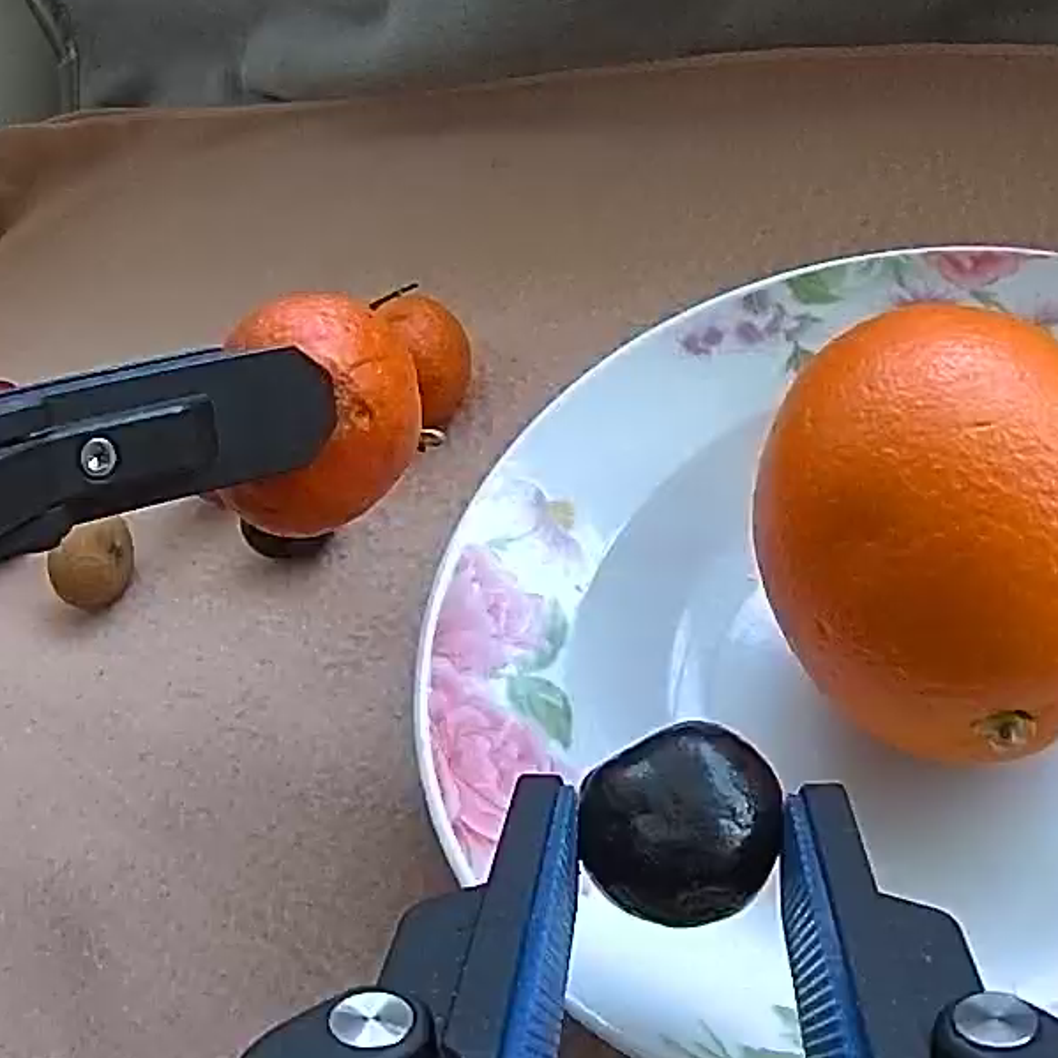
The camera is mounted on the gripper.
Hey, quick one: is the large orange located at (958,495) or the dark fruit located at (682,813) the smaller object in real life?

dark fruit

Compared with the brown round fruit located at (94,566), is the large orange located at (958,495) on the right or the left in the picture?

right

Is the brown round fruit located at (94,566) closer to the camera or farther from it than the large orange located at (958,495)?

farther

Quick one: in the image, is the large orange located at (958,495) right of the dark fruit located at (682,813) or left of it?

right

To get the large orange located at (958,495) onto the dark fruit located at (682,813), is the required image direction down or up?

down

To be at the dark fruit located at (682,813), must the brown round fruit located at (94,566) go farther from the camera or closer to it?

closer

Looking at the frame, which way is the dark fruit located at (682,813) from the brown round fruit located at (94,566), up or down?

down

